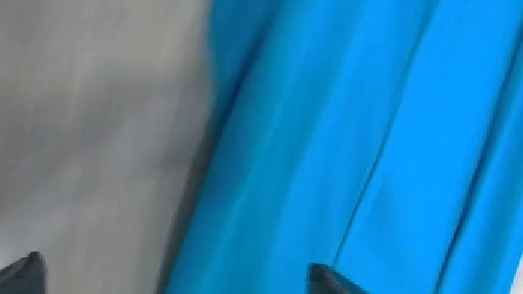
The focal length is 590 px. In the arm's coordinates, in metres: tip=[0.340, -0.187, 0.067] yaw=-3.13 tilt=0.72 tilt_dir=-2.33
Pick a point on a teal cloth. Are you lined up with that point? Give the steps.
Teal cloth: at (417, 0)
Going straight down, the gripper lands at: (95, 203)
Gap right in the picture ~ 0.130 m
Gap up in the picture ~ 0.061 m
Picture right, in the arm's axes = (cos(yaw), sin(yaw)) = (cos(-3.13), sin(-3.13)) = (-1.000, -0.012)
Picture up, in the arm's axes = (-sin(yaw), cos(yaw)) = (0.012, -1.000)
Move = gap right * picture right + gap up * picture up = 0.130 * (-1.000, -0.012) + 0.061 * (0.012, -1.000) = (-0.129, -0.063) m
Target = tip + move = (0.340, -0.187) + (-0.129, -0.063) = (0.211, -0.250) m
Distance to move = sqrt((-0.129)**2 + (-0.063)**2) = 0.144 m
Lined up (within 0.02 m)? 0.144 >= 0.02, so no
